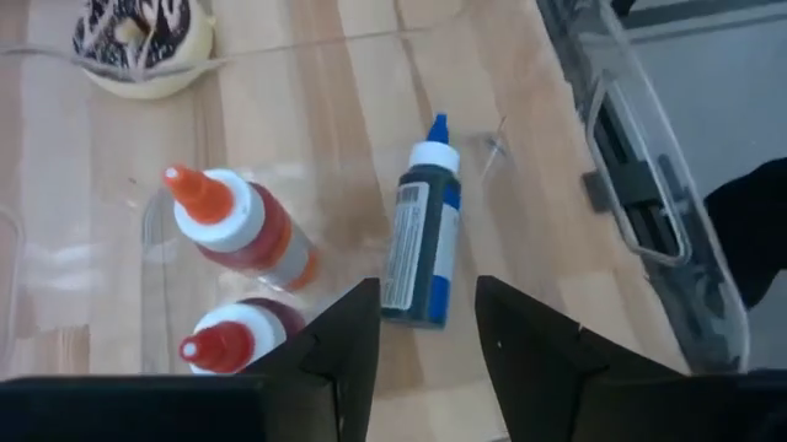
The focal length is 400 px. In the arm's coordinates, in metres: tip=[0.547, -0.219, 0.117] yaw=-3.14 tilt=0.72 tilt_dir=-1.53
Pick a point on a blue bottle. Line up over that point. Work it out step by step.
Blue bottle: pixel (422, 252)
Going straight down, the gripper lands at: (424, 331)
Offset right in the image ≈ 0.000 m
Offset up in the image ≈ 0.036 m
Image right, in the arm's axes = (cos(yaw), sin(yaw)) = (cos(-3.14), sin(-3.14)) = (-1.000, -0.002)
Image up, in the arm's axes = (-sin(yaw), cos(yaw)) = (0.002, -1.000)
Move = offset right × image right + offset up × image up = 0.000 × (-1.000, -0.002) + 0.036 × (0.002, -1.000) = (0.000, -0.036) m
Goal = tip + move = (0.547, -0.219) + (0.000, -0.036) = (0.547, -0.255) m
Length of the move = √(0.000² + (-0.036)²) = 0.036 m
Already lined up (within 0.02 m)? 0.036 ≥ 0.02, so no
